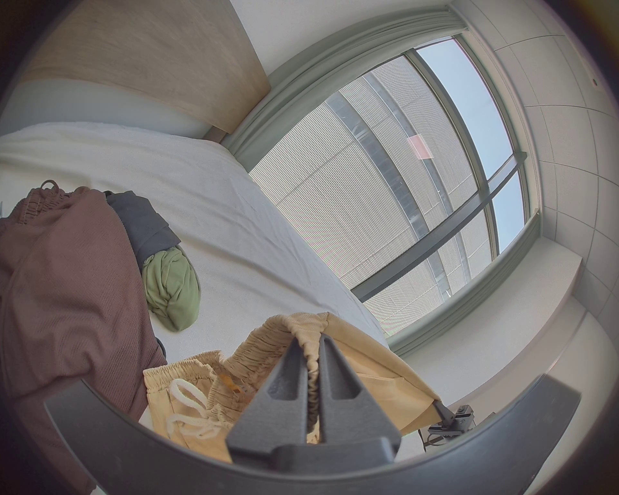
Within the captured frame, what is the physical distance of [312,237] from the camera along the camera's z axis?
1.329 m

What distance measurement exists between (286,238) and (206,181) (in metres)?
0.464

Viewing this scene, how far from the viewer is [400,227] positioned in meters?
1.302

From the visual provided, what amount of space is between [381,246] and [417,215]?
1.357 ft

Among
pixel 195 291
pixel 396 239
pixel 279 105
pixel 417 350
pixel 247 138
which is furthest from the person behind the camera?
pixel 417 350

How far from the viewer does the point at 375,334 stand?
3.598 ft

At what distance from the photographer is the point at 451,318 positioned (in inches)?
55.21

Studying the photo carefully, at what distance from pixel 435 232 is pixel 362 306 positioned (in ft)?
3.041

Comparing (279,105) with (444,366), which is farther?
(444,366)

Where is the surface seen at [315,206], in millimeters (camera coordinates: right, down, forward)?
(48, -306, 1229)

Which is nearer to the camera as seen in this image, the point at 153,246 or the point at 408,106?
the point at 153,246

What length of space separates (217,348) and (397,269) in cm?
143.7

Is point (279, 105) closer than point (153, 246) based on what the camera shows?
No

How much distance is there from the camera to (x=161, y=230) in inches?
8.90

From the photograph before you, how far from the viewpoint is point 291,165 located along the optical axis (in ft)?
3.617

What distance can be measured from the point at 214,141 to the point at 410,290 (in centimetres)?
198.8

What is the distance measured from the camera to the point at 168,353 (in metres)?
0.167

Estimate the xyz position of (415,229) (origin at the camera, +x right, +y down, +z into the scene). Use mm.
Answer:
(921, -154, 1312)

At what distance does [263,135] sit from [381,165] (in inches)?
33.31

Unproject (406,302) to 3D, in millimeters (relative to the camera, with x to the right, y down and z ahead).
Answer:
(976, 555, 1497)

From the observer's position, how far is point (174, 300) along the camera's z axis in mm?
197

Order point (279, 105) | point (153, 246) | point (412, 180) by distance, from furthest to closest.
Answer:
point (412, 180) → point (279, 105) → point (153, 246)

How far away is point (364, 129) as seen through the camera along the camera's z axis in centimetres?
101.2
